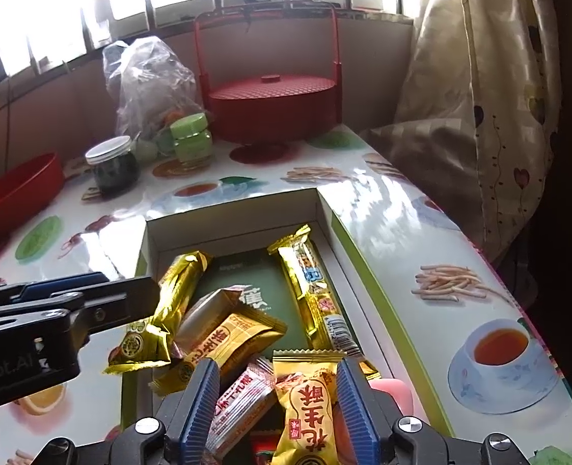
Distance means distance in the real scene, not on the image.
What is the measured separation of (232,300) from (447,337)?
0.142 meters

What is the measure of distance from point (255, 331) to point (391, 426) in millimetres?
110

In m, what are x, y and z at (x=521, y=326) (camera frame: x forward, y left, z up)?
(0.173, -0.172, -0.059)

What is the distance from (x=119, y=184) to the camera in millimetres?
388

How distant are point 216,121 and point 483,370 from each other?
1.539 feet

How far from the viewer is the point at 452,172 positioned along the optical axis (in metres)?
0.545

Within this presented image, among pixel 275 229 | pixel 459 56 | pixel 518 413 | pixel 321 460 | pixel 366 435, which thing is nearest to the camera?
pixel 366 435

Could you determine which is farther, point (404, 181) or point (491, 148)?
point (491, 148)

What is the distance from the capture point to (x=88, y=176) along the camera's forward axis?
0.457m

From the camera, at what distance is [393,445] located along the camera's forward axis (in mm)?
64

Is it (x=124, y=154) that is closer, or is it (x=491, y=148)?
(x=124, y=154)

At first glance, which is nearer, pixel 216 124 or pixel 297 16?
pixel 216 124

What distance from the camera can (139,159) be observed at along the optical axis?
0.438 m

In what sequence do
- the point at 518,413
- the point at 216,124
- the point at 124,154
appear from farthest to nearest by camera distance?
the point at 216,124, the point at 124,154, the point at 518,413

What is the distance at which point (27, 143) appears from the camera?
1.710ft

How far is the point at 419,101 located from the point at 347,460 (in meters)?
0.722

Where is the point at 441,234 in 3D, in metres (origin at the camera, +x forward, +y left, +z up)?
(0.257, -0.139, 0.002)

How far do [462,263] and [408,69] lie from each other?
0.607 m

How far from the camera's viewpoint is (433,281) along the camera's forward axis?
0.702 ft

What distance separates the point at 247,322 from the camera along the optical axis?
0.580 ft

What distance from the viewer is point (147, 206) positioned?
0.338 meters

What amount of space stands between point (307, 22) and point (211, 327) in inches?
25.39

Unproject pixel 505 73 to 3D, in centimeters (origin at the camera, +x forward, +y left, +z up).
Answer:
(44.0, -41.8, 33.0)
